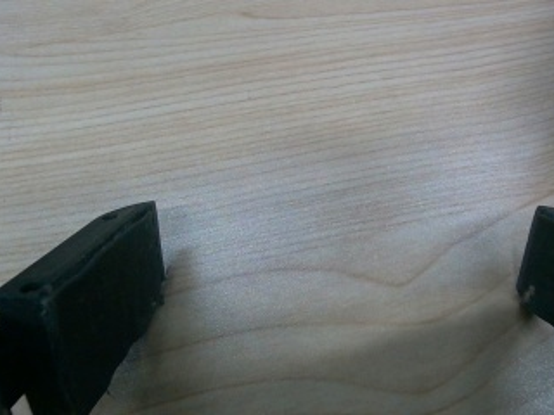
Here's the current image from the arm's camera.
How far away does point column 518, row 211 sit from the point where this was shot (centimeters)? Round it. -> 9
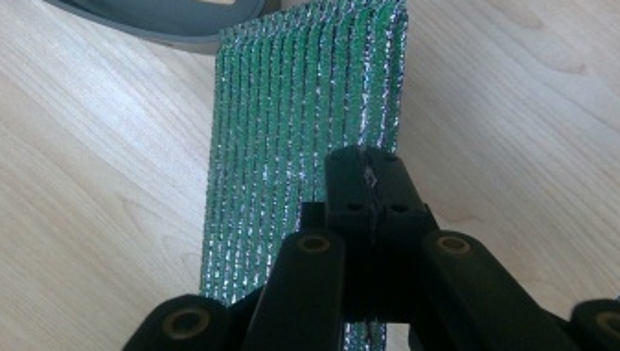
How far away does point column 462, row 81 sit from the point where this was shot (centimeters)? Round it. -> 21
